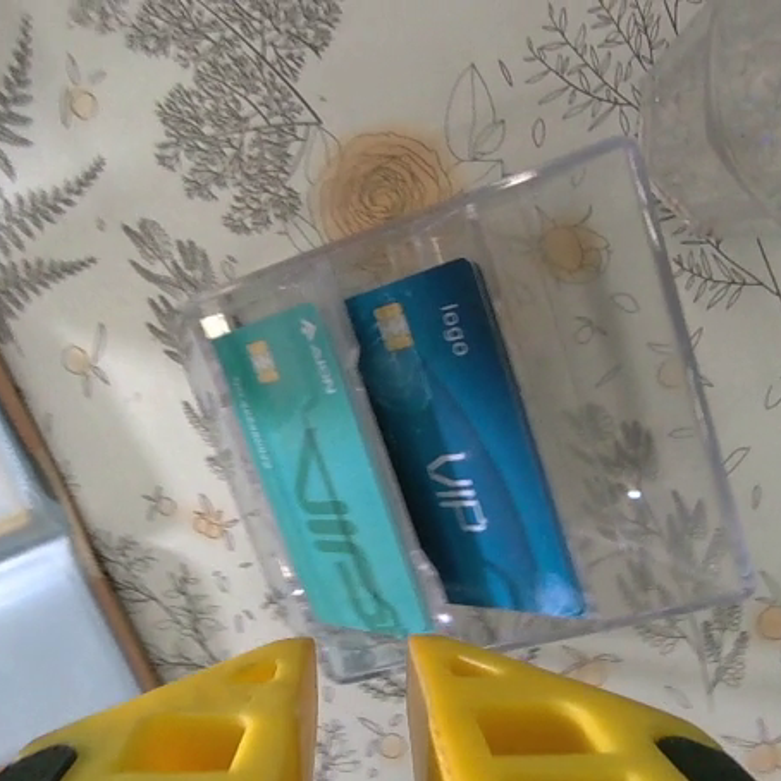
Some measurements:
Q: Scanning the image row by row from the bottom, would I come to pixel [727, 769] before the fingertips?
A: Yes.
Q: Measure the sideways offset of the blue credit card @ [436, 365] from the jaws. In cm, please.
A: Best guess: 2 cm right.
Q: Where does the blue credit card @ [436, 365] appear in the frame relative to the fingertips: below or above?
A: The blue credit card @ [436, 365] appears above the fingertips in the frame.
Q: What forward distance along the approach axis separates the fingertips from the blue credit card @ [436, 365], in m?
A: Something like 0.08 m.
